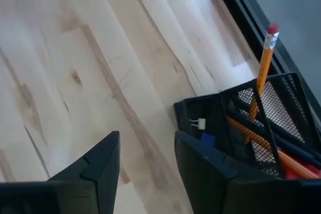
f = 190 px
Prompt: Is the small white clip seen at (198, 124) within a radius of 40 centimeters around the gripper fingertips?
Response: Yes

